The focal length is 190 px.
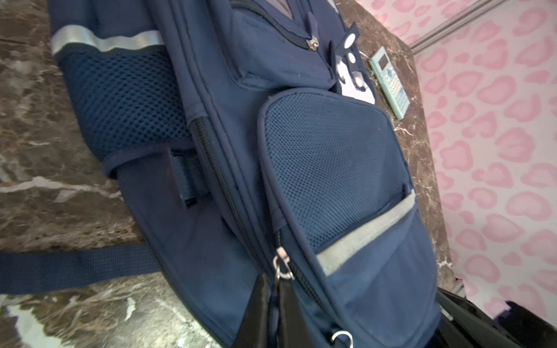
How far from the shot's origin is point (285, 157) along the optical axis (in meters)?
0.124

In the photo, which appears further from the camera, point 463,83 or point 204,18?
point 463,83

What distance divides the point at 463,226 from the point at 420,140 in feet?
0.966

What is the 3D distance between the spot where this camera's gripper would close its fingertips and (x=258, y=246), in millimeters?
21

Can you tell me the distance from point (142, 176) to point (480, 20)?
94.5cm

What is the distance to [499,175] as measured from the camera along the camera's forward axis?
21.59 inches

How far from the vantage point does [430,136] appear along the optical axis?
2.211ft

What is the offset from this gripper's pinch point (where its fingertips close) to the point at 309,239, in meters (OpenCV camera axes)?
(0.021, -0.015, 0.017)

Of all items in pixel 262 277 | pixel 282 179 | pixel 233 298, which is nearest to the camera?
pixel 262 277

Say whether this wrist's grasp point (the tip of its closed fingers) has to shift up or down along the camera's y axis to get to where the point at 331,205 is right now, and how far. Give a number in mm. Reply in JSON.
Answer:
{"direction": "up", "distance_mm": 30}

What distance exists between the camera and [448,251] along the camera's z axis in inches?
22.46

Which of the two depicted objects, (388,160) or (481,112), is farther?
(481,112)

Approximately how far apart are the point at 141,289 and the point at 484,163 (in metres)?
0.849

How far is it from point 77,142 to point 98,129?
0.056 m

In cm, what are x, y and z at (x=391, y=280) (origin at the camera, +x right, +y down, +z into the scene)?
(8.8, 7.4, 14.3)

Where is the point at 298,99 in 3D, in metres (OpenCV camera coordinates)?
(0.020, -0.052, 0.144)

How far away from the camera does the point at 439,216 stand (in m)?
0.571

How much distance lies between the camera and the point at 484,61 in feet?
1.886

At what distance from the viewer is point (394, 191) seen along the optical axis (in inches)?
7.73

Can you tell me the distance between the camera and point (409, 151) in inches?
20.29

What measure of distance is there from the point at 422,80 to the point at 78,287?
0.966 metres

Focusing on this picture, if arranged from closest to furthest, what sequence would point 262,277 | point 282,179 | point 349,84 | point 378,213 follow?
point 262,277, point 282,179, point 378,213, point 349,84

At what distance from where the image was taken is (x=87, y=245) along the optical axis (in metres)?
0.151

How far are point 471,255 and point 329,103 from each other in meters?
0.757

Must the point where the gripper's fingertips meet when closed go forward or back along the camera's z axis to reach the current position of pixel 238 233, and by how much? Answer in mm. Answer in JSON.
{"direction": "forward", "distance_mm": 18}

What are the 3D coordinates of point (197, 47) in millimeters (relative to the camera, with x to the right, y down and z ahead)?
(-46, -71, 118)

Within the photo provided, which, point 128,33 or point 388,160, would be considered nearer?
point 128,33
